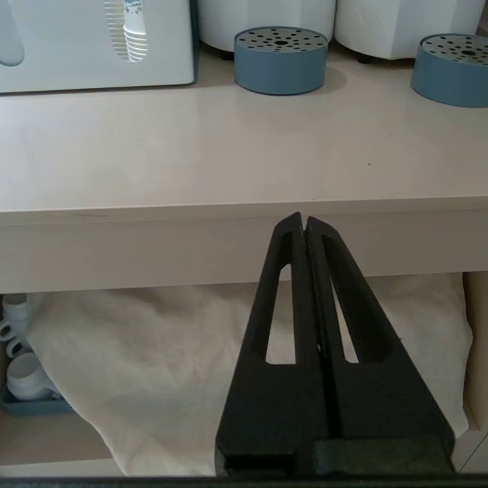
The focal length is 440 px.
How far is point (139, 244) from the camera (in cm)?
38.6
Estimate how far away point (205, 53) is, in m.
0.646
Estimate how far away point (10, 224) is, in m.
0.362
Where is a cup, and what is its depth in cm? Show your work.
Pixel: (29, 383)
Edge pixels: (14, 359), (39, 399)
Span in the image = sqrt((39 - 14)^2 + (399 - 359)^2) = 47 px
Physical span ≈ 7.7 cm
Distance from the camera = focal length * physical span / span in the image = 440 * 7.7 / 47 = 72.1 cm
